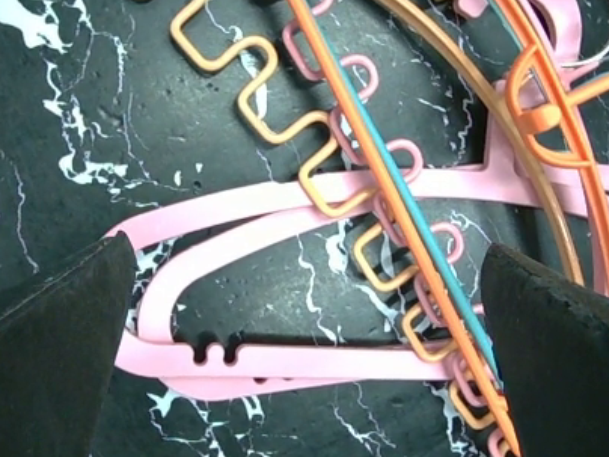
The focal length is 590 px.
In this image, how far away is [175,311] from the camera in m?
0.30

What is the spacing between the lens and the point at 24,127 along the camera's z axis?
278 millimetres

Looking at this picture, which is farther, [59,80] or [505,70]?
[505,70]

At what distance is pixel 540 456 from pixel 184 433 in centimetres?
23.0

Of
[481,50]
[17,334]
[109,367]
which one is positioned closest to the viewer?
[17,334]

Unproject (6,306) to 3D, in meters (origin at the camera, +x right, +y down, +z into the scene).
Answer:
(-0.050, 0.013, 0.100)

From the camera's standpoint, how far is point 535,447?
0.12 m

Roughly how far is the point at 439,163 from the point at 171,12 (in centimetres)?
16.3

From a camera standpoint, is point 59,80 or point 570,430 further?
point 59,80

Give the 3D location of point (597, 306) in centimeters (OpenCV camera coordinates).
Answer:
(5.0, 1.3, 10.0)

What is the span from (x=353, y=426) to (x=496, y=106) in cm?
18.8

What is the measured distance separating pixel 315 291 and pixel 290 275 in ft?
0.06

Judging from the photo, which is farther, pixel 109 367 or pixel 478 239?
pixel 478 239

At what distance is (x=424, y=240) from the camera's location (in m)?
0.29

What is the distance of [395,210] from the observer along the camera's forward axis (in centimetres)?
28.4

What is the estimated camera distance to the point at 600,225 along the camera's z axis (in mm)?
309

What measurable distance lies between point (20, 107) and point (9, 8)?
0.05m

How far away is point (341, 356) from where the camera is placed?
0.31 meters

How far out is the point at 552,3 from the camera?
1.040 feet

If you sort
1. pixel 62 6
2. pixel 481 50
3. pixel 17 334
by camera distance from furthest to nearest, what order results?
pixel 481 50 > pixel 62 6 > pixel 17 334

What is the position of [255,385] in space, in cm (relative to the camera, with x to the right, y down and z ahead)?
(-2.5, 7.9, 30.7)

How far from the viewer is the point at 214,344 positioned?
29.4 centimetres

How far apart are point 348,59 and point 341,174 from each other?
0.06 meters
